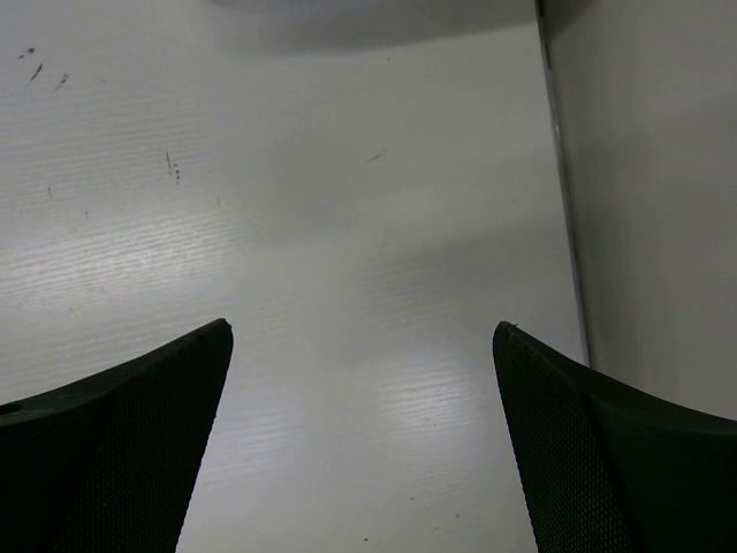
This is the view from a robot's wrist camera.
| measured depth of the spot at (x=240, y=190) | 0.267 meters |
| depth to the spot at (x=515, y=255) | 0.286 meters |
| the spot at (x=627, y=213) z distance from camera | 0.275 meters |
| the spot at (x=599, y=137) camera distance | 0.280 meters |
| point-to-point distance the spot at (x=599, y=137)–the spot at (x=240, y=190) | 0.223 meters |
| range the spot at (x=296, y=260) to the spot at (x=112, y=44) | 0.160 meters |
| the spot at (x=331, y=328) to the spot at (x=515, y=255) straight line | 0.125 meters |
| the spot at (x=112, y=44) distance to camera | 0.252 meters |
